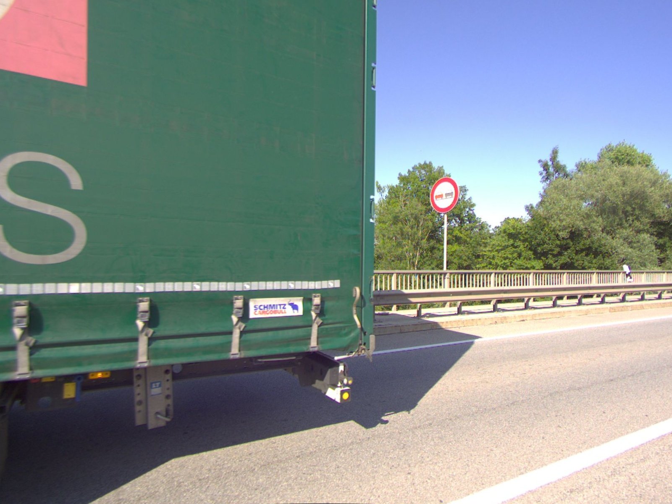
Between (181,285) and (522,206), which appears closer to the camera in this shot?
(181,285)

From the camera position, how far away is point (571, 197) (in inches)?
1541

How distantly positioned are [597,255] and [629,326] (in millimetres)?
34190

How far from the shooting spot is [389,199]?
3.33 meters

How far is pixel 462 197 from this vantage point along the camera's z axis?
214 ft

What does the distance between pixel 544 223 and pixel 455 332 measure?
37876 millimetres

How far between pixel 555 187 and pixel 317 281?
45.5m

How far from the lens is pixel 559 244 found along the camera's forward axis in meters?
40.8

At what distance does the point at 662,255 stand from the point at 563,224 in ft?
30.8

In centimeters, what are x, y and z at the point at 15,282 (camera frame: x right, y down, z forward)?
(-158, 14, 199)

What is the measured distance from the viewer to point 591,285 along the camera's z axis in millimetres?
12949

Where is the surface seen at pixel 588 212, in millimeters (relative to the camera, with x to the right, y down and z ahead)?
(23773, -3603, 39704)

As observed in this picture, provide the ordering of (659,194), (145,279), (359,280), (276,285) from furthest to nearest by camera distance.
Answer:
(659,194)
(359,280)
(276,285)
(145,279)

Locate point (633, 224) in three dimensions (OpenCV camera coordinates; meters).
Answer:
(27.22, -2.44, 38.71)

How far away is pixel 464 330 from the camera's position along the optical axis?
831 cm

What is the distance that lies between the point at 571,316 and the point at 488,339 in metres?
4.50

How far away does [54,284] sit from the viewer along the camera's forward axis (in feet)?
6.80

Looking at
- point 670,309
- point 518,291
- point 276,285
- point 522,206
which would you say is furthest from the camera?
point 522,206

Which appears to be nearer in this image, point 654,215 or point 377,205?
point 377,205

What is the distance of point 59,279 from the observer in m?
2.11

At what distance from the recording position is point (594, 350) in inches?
272

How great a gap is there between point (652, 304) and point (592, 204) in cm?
3238

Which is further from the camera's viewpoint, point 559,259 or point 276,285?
point 559,259
